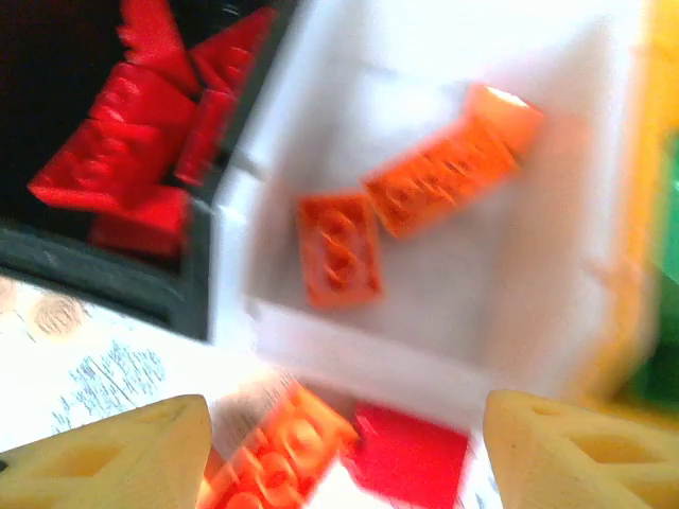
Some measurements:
If you stuck a marker halfway between the loose orange brick seen at (282, 451) and the loose red brick seen at (410, 457), which side of the marker would the loose orange brick seen at (282, 451) be on, right or left? -> left
Of the loose red brick seen at (410, 457) or the loose orange brick seen at (282, 451), which would a left-moving sweep hit last? -> the loose orange brick
